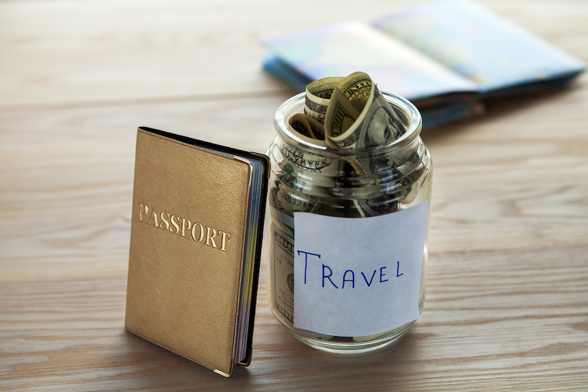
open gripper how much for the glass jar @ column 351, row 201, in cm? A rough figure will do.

9cm

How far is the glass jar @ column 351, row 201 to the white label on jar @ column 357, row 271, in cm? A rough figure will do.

4cm

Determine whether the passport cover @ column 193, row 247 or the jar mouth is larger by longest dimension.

The passport cover

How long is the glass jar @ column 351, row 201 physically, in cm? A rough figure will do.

15cm

